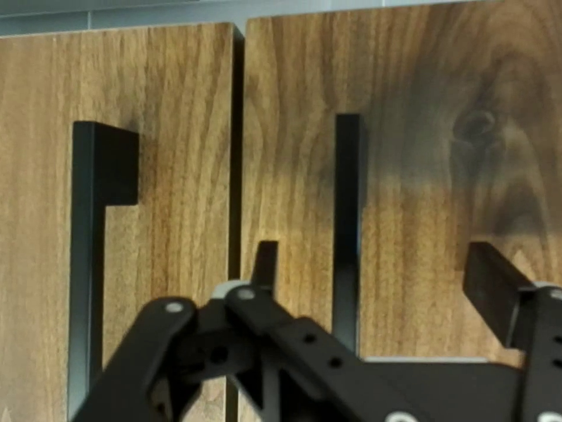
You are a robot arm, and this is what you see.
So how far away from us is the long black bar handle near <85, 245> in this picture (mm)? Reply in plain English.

The distance between the lens and the long black bar handle near <85, 245> is 185mm.

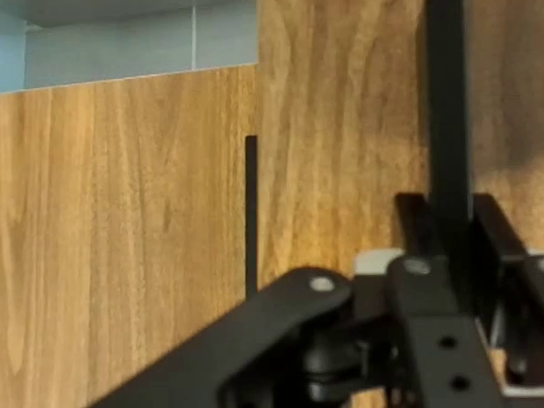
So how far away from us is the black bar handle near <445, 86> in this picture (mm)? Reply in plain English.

The distance between the lens and the black bar handle near <445, 86> is 154mm.

